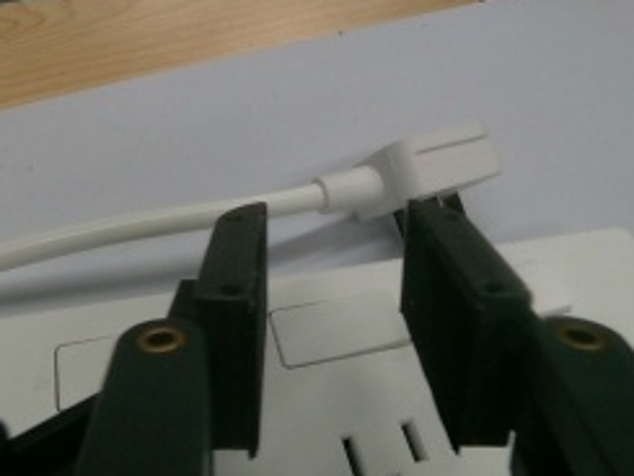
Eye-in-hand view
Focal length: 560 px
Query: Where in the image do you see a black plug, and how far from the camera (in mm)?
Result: No black plug in view.
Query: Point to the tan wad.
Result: Not in the image.
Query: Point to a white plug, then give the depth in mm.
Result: (425, 164), 150 mm
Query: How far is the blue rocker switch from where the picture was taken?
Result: Blue rocker switch not found.
